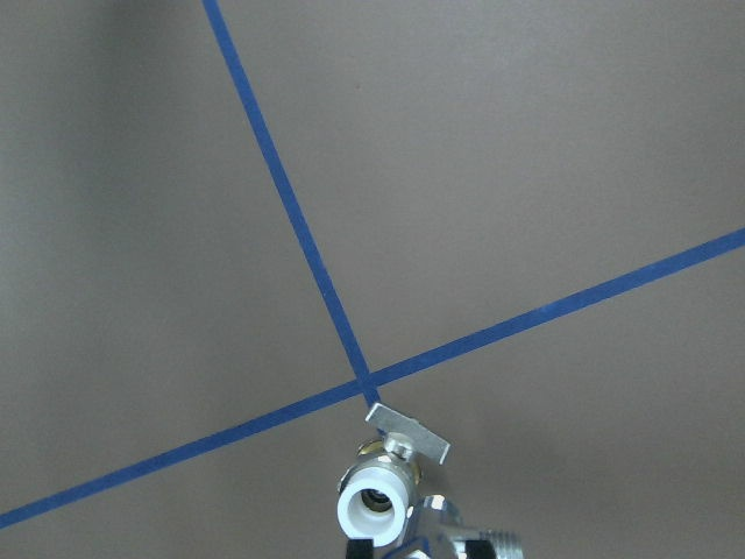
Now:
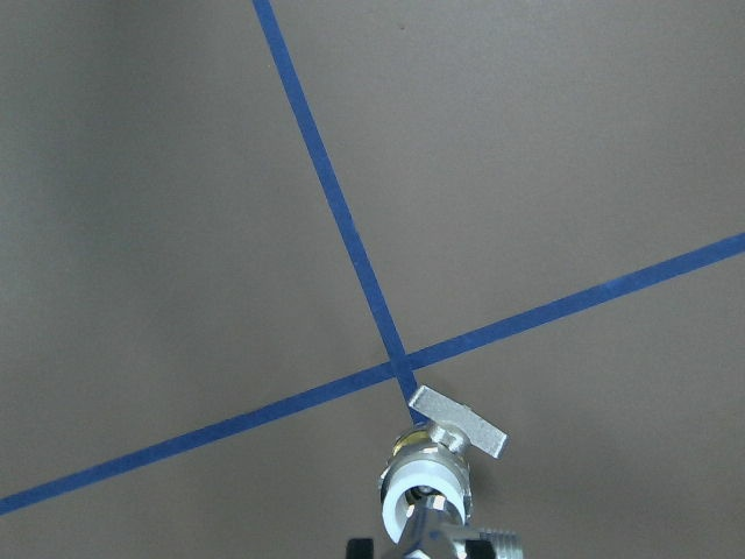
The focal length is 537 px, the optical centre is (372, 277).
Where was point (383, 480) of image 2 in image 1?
[341, 484]
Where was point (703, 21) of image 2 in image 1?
[622, 73]
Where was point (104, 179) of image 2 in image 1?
[105, 225]
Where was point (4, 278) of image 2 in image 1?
[22, 313]
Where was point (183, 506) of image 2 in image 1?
[182, 508]
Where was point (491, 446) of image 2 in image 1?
[436, 453]
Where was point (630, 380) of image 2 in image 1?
[564, 392]
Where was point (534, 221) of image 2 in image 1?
[478, 254]
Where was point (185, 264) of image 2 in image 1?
[178, 298]
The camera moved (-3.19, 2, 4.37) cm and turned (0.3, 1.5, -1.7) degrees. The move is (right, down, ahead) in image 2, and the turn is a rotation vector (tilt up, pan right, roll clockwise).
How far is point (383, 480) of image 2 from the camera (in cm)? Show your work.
In image 1: (341, 484)
Lens distortion: small
Without the rotation = (341, 484) rotated by (-0.3, -1.5, 1.7) degrees = (321, 486)
Shift in x = 321 - 383 = -62 px
Pixels from centre = 321 - 372 = -51 px
Depth = (focal length * move right - pixels from centre * move ahead) / shift = (537 * (-3.19) - (-51) * 4.37) / (-62) = (-1713.03 - (-222.87)) / (-62) = -1490.16 / (-62) = 24.0 cm
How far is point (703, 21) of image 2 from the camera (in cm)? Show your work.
In image 1: (622, 73)
Lens distortion: small
Without the rotation = (622, 73) rotated by (-0.3, -1.5, 1.7) degrees = (610, 86)
Shift in x = 610 - 703 = -93 px
Pixels from centre = 610 - 372 = 238 px
Depth = (focal length * move right - pixels from centre * move ahead) / shift = (537 * (-3.19) - 238 * 4.37) / (-93) = (-1713.03 - 1040.06) / (-93) = -2753.09 / (-93) = 29.6 cm
